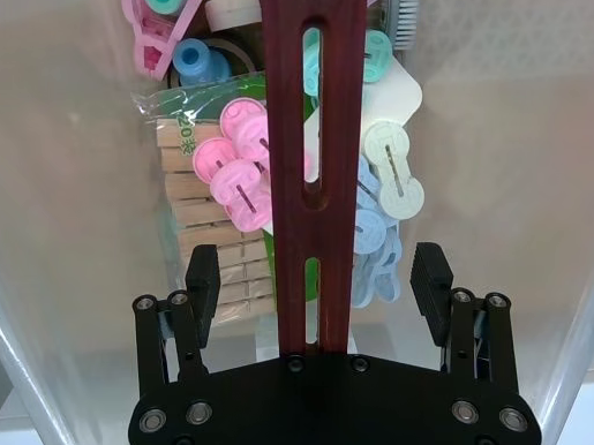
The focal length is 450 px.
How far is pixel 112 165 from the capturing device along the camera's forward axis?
26.9cm

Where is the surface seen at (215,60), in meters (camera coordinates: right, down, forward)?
(-0.041, -0.082, 0.225)

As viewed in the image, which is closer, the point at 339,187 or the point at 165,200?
the point at 339,187

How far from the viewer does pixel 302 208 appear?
0.363ft

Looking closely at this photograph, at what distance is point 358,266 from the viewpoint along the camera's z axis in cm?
28.1

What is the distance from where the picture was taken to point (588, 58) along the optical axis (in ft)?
0.851

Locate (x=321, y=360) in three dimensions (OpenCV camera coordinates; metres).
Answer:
(0.007, 0.038, 0.127)

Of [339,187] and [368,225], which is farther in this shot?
[368,225]

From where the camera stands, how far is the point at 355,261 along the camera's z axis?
0.921 feet

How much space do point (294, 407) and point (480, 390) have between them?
0.157 ft

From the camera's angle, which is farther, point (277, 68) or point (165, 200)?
point (165, 200)

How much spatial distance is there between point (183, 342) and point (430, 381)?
0.239 ft

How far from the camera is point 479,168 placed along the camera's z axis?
11.52 inches

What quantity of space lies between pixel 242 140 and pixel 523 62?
170 millimetres

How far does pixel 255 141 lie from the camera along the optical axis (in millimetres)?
214

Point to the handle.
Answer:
(311,108)

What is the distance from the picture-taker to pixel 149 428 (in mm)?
108

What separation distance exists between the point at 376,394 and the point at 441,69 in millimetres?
202
